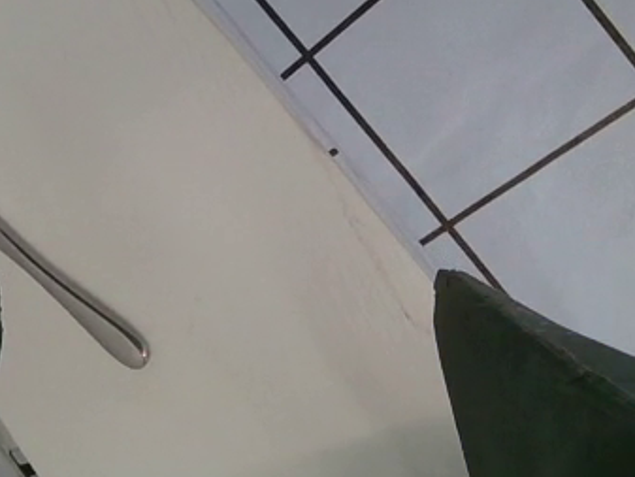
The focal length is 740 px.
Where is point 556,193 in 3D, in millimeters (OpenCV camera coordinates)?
(84, -16, 272)

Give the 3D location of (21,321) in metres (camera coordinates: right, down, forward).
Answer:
(-0.143, 0.040, 0.342)

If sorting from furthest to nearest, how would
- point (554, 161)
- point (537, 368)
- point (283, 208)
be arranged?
point (283, 208), point (554, 161), point (537, 368)

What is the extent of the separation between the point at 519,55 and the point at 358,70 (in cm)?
5.5

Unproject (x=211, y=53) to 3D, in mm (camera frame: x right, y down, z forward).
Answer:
(-41, -71, 275)

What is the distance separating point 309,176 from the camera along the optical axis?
0.941ft

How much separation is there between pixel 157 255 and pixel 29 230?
0.208 ft

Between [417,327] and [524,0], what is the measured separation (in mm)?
130

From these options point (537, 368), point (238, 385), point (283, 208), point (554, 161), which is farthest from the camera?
point (238, 385)

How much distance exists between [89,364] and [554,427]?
11.11 inches

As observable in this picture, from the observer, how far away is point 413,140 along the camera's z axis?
274 millimetres

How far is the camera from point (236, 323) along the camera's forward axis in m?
0.319

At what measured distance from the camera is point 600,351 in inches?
4.17

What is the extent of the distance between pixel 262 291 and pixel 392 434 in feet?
0.274

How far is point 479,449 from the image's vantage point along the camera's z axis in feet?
0.429

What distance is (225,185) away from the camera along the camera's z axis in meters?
0.295

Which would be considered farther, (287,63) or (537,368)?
(287,63)

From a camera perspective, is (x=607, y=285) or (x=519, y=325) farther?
(x=607, y=285)

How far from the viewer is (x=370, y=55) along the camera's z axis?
26.5 centimetres

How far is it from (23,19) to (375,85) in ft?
0.477

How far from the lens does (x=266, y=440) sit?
0.340 m

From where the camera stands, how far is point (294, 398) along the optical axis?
0.328 meters
